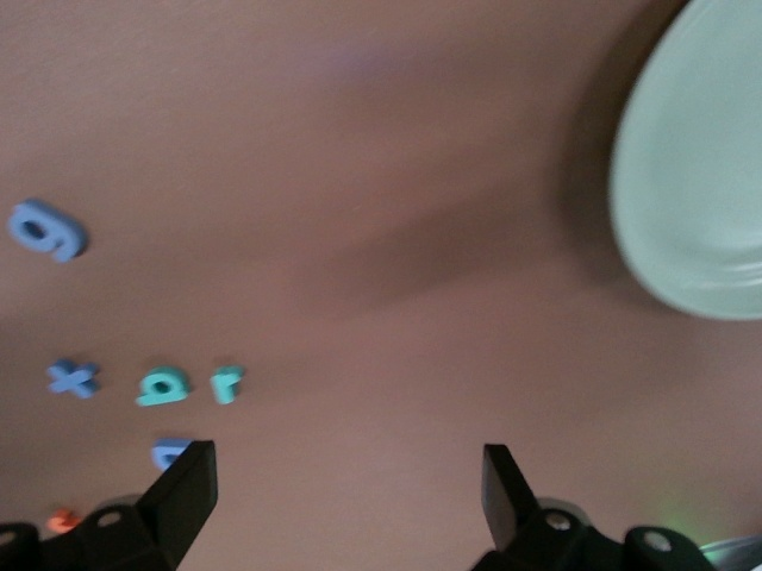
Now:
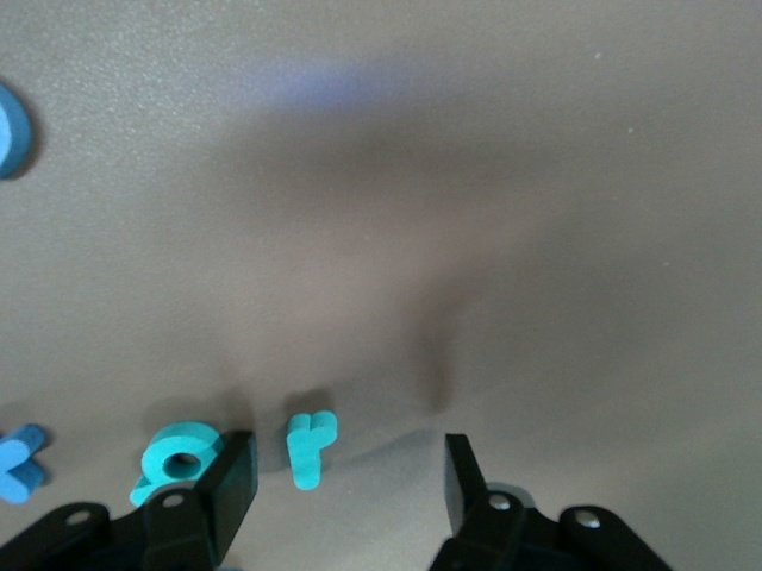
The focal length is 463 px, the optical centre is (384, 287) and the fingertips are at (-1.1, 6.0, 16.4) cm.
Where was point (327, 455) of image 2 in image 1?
[237, 387]
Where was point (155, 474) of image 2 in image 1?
[148, 390]
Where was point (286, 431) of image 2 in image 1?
[210, 376]
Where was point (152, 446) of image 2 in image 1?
[148, 377]
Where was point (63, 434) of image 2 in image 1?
[105, 368]
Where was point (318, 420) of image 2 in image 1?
[229, 370]
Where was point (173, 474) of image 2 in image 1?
[157, 390]
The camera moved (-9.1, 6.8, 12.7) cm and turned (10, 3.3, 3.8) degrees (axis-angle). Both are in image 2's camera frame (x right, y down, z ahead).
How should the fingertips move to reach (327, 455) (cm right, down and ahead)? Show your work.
Match in image 1: (237, 387)
Lens distortion: small
Without the rotation = (237, 387) rotated by (-10, -3.3, -3.8) degrees = (208, 490)
Disparity in x = 208 - 327 = -119 px
Pixels from centre = 208 - 384 = -176 px
Depth = (focal length * move right - pixels from centre * move ahead) / disparity = (463 * (-9.1) - (-176) * 12.7) / (-119) = (-4213.3 - (-2235.2)) / (-119) = -1978.1 / (-119) = 16.6 cm
Right of the camera = (x - centre x) * depth / focal length = (327 - 384) * 16.6 / 463 = -2.0 cm
Down from the camera = (y - centre y) * depth / focal length = (455 - 287) * 16.6 / 463 = 6.0 cm
From the fingertips = (right, down, depth) - fingertips = (-2.0, 6.0, 16.6) - (-1.1, 6.0, 16.4) = (-0.9, 0.0, 0.2) cm
Would closing now pinch that exact spot? yes
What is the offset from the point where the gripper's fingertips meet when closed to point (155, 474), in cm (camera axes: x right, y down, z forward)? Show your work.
Match in image 1: (148, 390)
Lens distortion: too large to triangulate
Depth ≈ 14.7 cm
Right of the camera = (x - centre x) * depth / focal length = (155 - 384) * 14.7 / 463 = -7.3 cm
Down from the camera = (y - centre y) * depth / focal length = (474 - 287) * 14.7 / 463 = 5.9 cm
From the fingertips = (right, down, depth) - fingertips = (-7.3, 5.9, 14.7) - (-1.1, 6.0, 16.4) = (-6.2, -0.1, -1.7) cm
Would closing now pinch that exact spot? no
